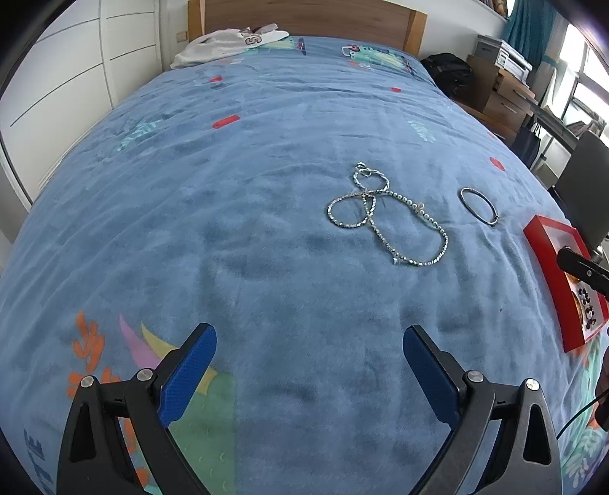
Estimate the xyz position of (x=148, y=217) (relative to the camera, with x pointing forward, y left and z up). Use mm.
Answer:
(189, 158, 42)

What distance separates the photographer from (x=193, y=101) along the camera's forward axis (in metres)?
0.369

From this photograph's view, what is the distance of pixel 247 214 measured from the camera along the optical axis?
199 mm

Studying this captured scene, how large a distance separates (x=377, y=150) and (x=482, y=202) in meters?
0.171

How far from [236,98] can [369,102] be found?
0.278 metres

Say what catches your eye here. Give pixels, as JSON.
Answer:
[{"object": "thin silver bangle", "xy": [478, 205]}, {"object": "silver beaded necklace", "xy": [385, 213]}]

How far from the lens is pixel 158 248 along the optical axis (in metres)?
0.171

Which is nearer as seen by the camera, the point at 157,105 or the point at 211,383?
the point at 211,383

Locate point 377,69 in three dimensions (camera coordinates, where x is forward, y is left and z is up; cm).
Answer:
(75.4, -30.0, 84.7)

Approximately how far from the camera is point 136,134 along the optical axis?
0.296 meters

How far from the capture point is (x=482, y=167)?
0.331 m

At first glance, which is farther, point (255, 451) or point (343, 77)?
point (343, 77)

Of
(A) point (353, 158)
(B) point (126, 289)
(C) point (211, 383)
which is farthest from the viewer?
(A) point (353, 158)

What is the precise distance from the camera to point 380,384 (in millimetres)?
138

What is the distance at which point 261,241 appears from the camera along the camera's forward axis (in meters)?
0.186

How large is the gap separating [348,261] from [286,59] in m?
0.954

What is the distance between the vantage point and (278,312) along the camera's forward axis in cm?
15.8

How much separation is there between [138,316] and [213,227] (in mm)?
98
